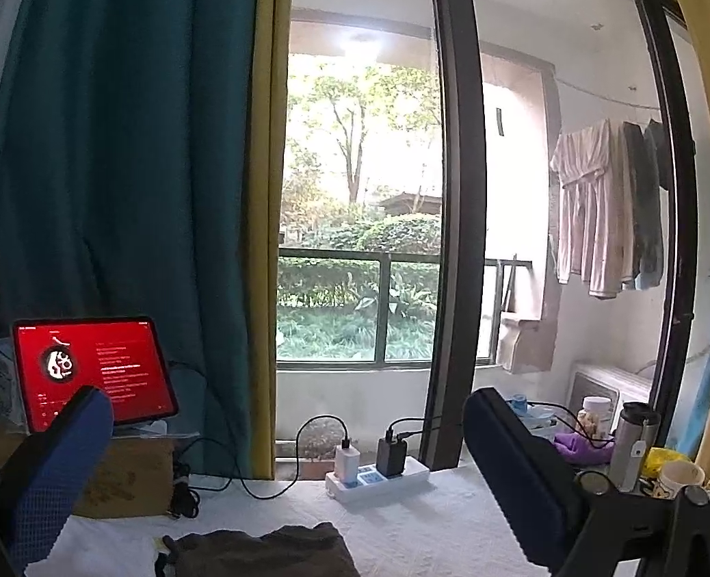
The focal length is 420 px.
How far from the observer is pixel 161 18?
0.494 metres

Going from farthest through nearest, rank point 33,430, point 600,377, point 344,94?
point 600,377, point 344,94, point 33,430

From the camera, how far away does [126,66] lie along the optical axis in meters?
0.520

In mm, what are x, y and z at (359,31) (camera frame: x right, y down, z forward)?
(40, -767, 1096)

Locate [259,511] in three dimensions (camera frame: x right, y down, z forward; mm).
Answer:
(-141, 363, 600)

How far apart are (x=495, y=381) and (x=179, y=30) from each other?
2.432 meters

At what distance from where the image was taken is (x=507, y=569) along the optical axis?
47.6 cm

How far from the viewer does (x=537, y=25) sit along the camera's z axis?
201.4cm

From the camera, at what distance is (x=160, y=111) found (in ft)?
1.747

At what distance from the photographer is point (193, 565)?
1.332 ft

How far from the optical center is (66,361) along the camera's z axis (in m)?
0.490

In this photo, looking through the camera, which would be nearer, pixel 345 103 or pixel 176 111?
pixel 176 111

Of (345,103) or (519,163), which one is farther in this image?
(519,163)

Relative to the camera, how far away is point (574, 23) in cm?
200.8

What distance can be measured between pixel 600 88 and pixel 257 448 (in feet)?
8.759

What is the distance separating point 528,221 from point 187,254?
2.252 metres

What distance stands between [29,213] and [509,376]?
2506 mm

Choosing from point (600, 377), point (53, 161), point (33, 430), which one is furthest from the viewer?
point (600, 377)

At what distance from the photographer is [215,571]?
1.350 ft

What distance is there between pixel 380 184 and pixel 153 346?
0.822 m

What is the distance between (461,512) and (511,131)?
7.041ft

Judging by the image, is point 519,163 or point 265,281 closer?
point 265,281

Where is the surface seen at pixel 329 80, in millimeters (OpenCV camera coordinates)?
(-59, -607, 1125)
